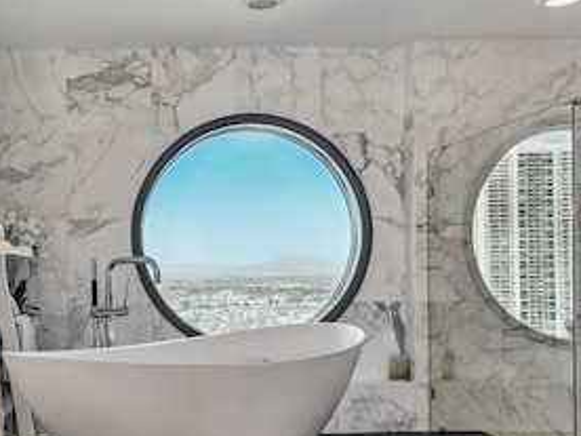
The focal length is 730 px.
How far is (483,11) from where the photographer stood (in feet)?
12.4

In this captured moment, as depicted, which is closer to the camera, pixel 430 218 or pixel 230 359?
pixel 230 359

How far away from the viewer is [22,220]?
3.69 metres

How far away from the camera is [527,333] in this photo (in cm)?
357

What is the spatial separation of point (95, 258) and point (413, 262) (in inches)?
67.7

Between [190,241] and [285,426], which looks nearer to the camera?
[285,426]

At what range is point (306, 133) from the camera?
4168mm

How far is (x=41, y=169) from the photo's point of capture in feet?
12.5

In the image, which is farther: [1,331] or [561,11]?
[561,11]

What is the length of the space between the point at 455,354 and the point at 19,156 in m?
2.52

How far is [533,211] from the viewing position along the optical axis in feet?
11.8

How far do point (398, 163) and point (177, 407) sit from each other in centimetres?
236

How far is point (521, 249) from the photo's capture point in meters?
3.64

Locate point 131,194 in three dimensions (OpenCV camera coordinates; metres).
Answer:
(-0.86, -0.13, 3.91)

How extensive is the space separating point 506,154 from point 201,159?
1545mm

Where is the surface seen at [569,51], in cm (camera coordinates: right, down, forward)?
(143, -87, 434)

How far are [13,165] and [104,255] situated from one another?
2.27ft

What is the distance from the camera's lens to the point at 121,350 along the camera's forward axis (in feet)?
9.27

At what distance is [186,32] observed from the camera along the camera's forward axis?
3788mm

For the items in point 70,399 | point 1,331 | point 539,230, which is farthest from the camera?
point 539,230

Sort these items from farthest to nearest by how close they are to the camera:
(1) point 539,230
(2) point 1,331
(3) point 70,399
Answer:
(1) point 539,230, (2) point 1,331, (3) point 70,399

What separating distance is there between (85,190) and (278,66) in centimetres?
126

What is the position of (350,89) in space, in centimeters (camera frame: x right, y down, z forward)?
(30, -70, 425)
